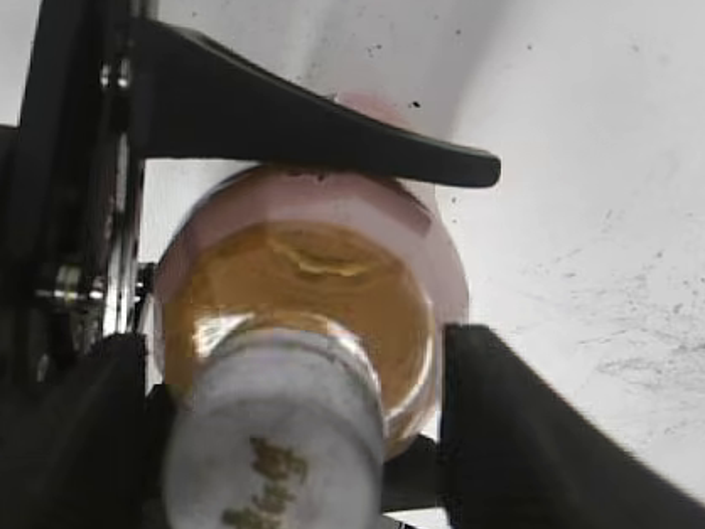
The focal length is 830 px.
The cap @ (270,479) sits 0.03 m from the gripper's fingertips.
